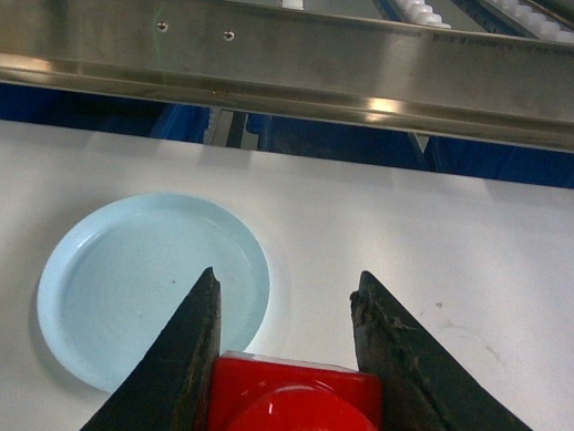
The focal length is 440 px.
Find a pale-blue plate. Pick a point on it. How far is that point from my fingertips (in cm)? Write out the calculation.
Where the fingertips would meet: pixel (284, 281), depth ≈ 10.1 cm
Pale-blue plate: pixel (124, 267), depth ≈ 37.9 cm
Ahead = object depth − fingertip depth = 37.9 − 10.1 = 27.8 cm
Right of the fingertips ≈ -11.3 cm
Down from the fingertips ≈ 5.1 cm
Distance = √(ahead² + right² + down²) = √(27.8² + (-11.3)² + 5.1²) = 30.4 cm
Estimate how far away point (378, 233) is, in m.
0.437
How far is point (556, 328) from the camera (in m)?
0.381
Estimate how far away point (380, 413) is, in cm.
7.9
